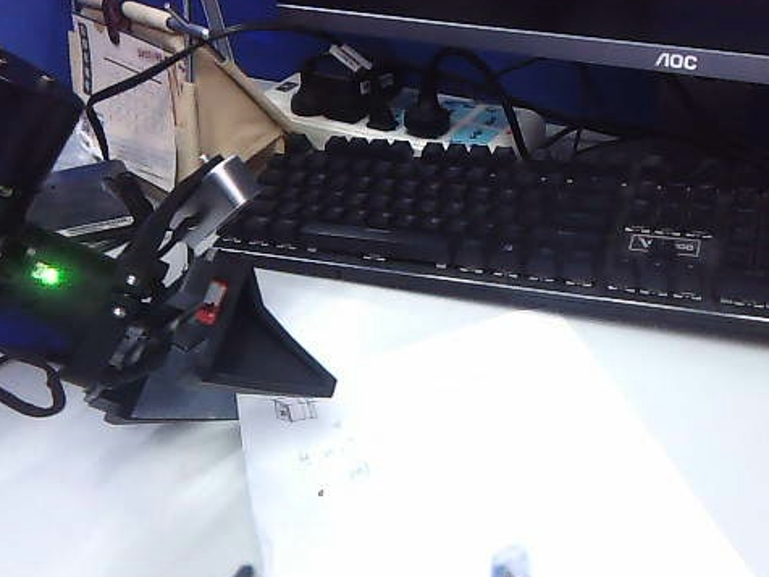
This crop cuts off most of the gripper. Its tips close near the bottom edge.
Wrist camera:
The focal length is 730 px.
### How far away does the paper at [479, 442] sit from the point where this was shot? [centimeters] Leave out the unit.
40.1

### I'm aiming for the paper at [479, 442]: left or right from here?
right

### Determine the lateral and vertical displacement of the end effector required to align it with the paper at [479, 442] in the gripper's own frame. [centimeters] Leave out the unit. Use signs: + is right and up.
2.3, -20.0

